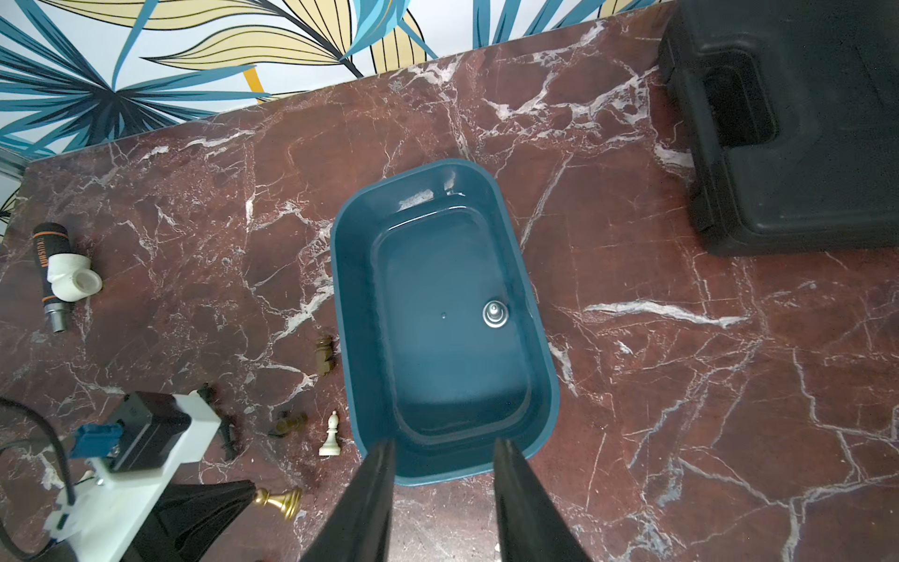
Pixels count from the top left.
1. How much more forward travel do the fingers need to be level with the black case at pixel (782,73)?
23.5 cm from the fingertips.
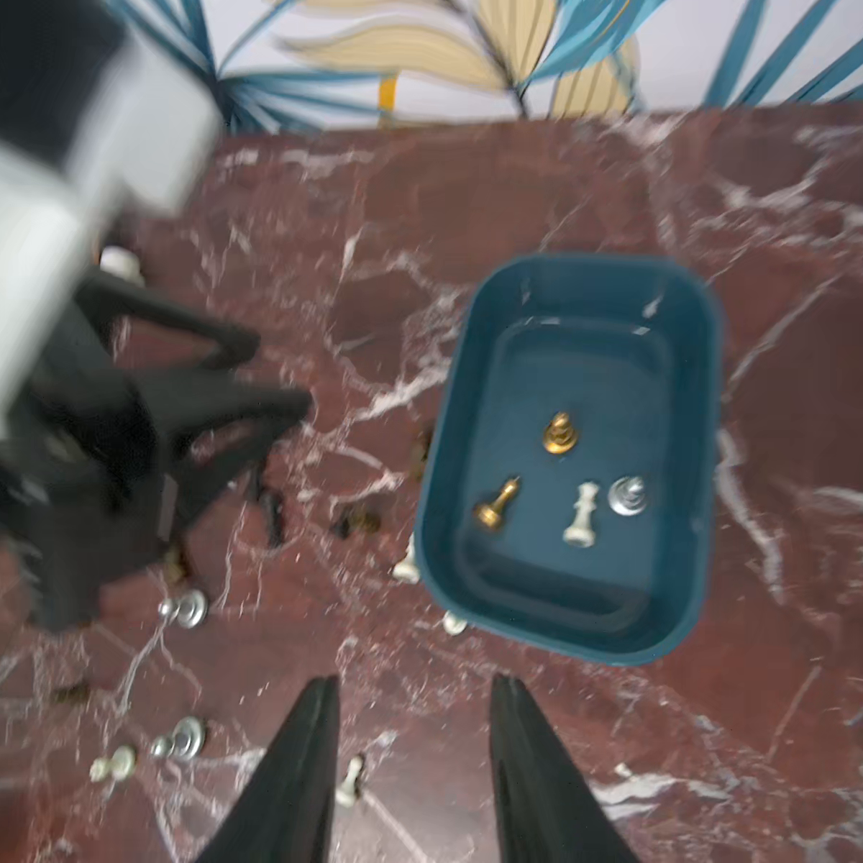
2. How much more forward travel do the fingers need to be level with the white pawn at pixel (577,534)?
21.0 cm from the fingertips.
